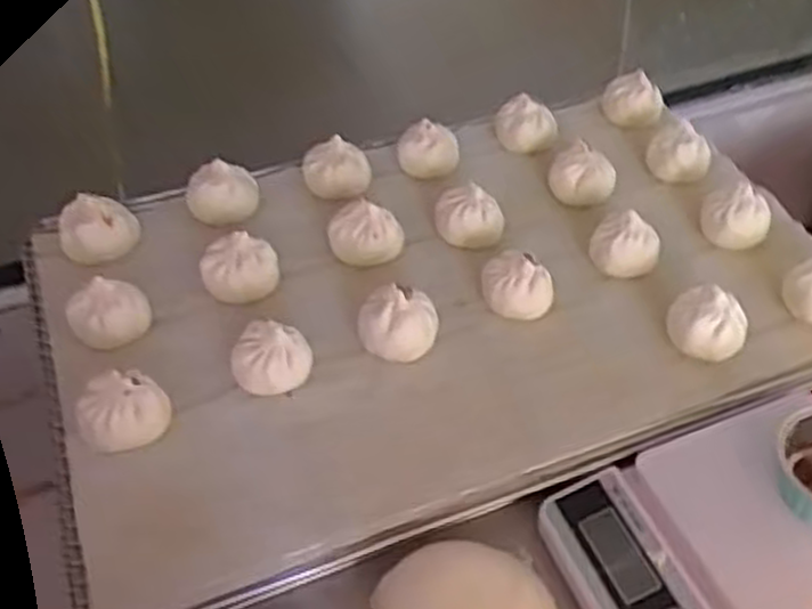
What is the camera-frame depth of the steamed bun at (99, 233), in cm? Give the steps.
Opposite edges: (57, 229), (141, 228)
Actual span parallel to the image plane ≈ 6.7 cm
Span in pixels = √((141 − 57)² + (229 − 228)²) = 84 px
Focal length ≈ 910 px
Depth = focal length × actual span / span in pixels = 910 × 6.7 / 84 = 72.6 cm
